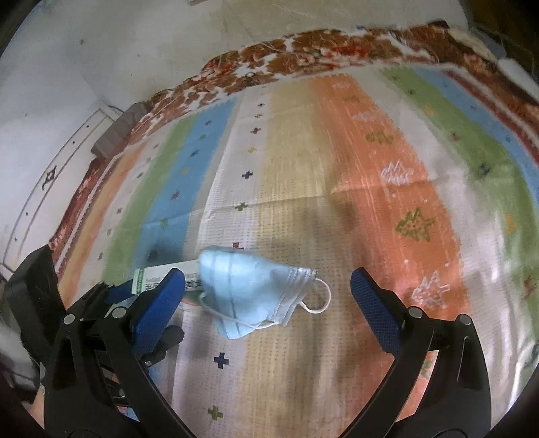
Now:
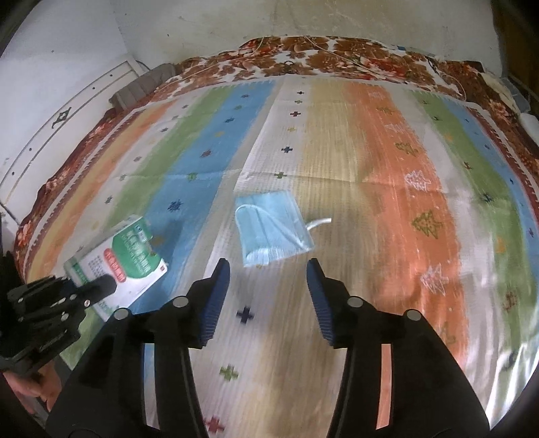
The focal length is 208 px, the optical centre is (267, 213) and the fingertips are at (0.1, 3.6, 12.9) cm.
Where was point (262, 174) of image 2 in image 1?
[224, 209]
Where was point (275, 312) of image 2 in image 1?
[248, 357]
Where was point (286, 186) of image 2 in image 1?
[247, 219]
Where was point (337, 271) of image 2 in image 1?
[309, 306]
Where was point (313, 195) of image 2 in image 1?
[276, 223]
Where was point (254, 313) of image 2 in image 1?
[229, 358]
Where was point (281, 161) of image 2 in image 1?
[242, 189]
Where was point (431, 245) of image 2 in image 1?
[423, 251]
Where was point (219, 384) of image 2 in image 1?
[208, 423]
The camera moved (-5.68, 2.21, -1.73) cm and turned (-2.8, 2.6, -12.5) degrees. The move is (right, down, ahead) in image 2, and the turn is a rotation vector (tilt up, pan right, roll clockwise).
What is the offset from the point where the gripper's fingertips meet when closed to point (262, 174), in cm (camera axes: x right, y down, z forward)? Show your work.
In image 1: (224, 209)
Lens distortion: small
Without the rotation = (224, 209) rotated by (2.8, -2.6, 12.5) degrees = (217, 188)
Parallax in x = 217 - 262 = -45 px
Pixels from centre = 217 - 267 = -50 px
Depth = (focal length * move right - pixels from centre * move ahead) / parallax = (208 * (-5.68) - (-50) * (-1.73)) / (-45) = (-1181.44 - 86.5) / (-45) = -1267.94 / (-45) = 28.2 cm
Right of the camera = (x - centre x) * depth / focal length = (262 - 267) * 28.2 / 208 = -0.7 cm
Down from the camera = (y - centre y) * depth / focal length = (174 - 213) * 28.2 / 208 = -5.3 cm
From the fingertips = (right, down, depth) - fingertips = (-0.7, -5.3, 28.2) - (0.1, 3.6, 12.9) = (-0.8, -8.9, 15.3) cm
If I closed now, would that point be between the fingertips? no
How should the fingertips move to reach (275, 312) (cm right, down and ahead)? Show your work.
In image 1: (248, 357)
Lens distortion: too large to triangulate
Depth ≈ 17.0 cm
Right of the camera ≈ 0.7 cm
Down from the camera ≈ 8.8 cm
From the fingertips = (right, down, depth) - fingertips = (0.7, 8.8, 17.0) - (0.1, 3.6, 12.9) = (0.6, 5.2, 4.1) cm
If I closed now, would that point be between the fingertips? no
